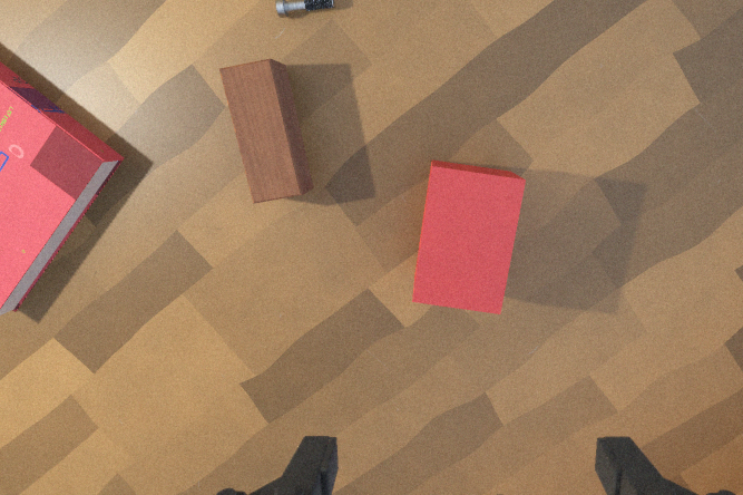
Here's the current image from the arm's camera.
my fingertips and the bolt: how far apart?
Roughly 29.8 cm.
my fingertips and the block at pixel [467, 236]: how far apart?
Roughly 17.6 cm.
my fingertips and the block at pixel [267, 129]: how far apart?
Roughly 24.5 cm.
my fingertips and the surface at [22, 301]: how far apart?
Roughly 40.5 cm.
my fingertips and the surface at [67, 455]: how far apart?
Roughly 43.1 cm.
